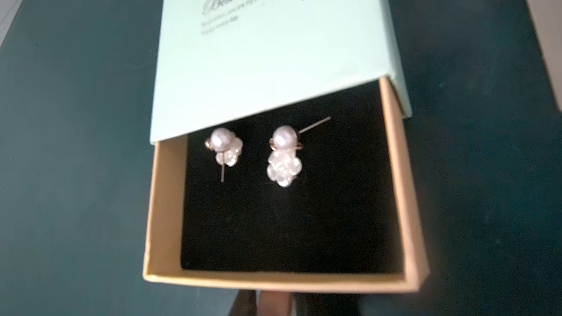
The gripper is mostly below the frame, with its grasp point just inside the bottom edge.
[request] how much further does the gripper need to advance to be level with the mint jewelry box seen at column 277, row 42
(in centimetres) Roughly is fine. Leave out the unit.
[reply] 4
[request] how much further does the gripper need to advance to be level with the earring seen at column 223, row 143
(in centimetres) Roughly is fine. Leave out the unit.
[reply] 3
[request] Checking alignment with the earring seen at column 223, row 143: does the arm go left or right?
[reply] left
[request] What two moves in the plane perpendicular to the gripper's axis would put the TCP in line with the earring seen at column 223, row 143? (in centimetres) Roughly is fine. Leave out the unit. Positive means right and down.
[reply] -2, -4
